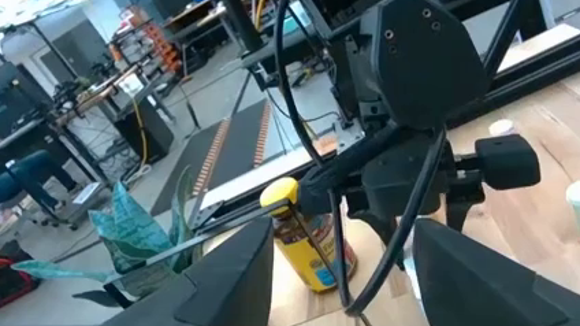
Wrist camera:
camera range gap the point at (x=201, y=86) over the point at (x=67, y=234):
114.1 centimeters.
camera range gap the point at (x=73, y=189) over the point at (x=315, y=210):
396.9 centimeters.
camera range gap the point at (x=416, y=99) over the point at (x=438, y=237):
15.3 centimeters.
distance from camera to the point at (x=569, y=258):
39.7 centimeters.
Euclidean the point at (x=73, y=189)–the point at (x=569, y=258):
459.4 centimeters.
